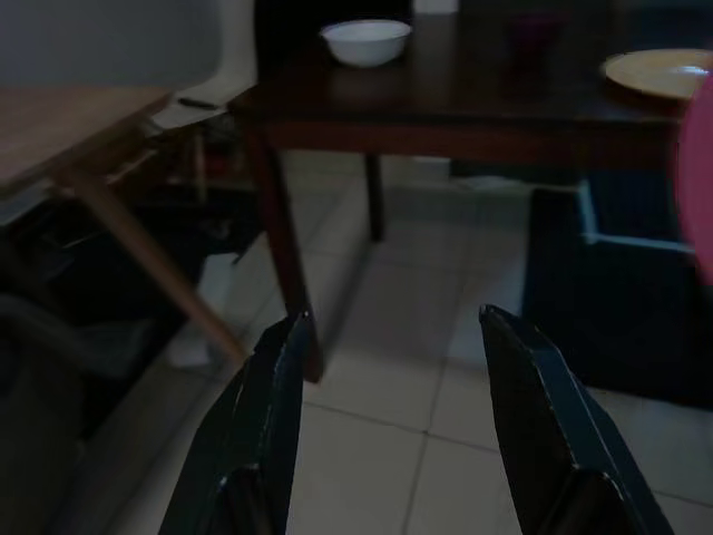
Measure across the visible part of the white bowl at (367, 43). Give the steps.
Physical span ≈ 13.1 cm
Edges: (328, 43), (404, 43)
Apparent span = 404 − 328 = 76 px
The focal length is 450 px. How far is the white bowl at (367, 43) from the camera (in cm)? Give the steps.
Depth = focal length × physical span / apparent span = 450 × 13.1 / 76 = 77.6 cm
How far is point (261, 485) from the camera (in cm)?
6.8
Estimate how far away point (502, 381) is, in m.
0.094
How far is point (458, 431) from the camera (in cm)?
89.5
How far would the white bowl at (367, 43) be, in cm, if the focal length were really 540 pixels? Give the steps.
Depth = focal length × physical span / apparent span = 540 × 13.1 / 76 = 93.1 cm
